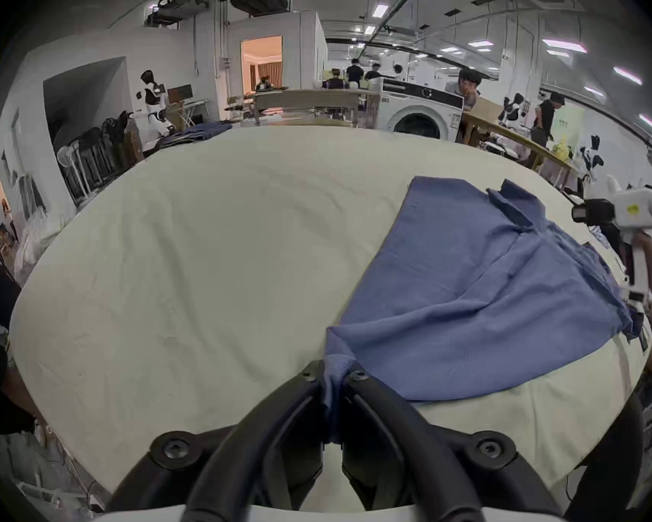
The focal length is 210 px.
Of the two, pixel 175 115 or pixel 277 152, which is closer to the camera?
pixel 277 152

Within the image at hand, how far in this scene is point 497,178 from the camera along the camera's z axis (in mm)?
523

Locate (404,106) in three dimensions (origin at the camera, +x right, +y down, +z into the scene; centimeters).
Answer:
(49.3, -98.4, 108.0)

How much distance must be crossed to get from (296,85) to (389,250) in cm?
633.5

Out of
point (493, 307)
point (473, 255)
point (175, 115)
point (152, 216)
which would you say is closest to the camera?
point (493, 307)

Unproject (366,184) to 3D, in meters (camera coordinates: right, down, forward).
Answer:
(0.071, -0.136, 0.364)

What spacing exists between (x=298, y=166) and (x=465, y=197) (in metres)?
0.327

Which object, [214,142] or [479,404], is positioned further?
[214,142]

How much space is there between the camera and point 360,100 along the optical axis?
4.017 ft

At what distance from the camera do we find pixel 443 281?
196mm

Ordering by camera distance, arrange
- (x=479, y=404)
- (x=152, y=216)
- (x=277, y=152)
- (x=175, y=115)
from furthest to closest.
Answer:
1. (x=175, y=115)
2. (x=277, y=152)
3. (x=152, y=216)
4. (x=479, y=404)

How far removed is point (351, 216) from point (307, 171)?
174 mm

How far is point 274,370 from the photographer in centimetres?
14.3

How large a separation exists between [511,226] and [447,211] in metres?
0.128

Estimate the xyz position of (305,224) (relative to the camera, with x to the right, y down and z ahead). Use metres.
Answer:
(-0.026, -0.046, 0.267)

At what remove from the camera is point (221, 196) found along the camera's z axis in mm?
320

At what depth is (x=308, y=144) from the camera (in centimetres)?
55.9

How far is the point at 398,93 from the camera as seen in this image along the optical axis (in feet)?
3.359

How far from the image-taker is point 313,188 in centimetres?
34.1

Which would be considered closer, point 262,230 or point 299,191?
point 262,230

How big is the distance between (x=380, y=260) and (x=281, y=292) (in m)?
0.103

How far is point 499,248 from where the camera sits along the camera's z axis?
9.16 inches

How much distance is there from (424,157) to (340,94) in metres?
0.977
